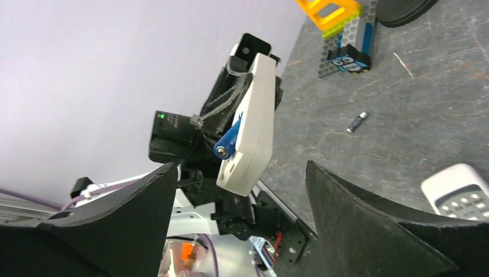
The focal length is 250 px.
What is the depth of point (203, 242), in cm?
80.2
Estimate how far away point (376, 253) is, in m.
0.071
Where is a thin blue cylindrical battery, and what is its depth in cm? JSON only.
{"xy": [225, 147], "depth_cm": 13.6}
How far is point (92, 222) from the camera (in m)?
0.066
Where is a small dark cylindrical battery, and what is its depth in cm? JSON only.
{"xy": [364, 115], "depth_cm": 41.7}
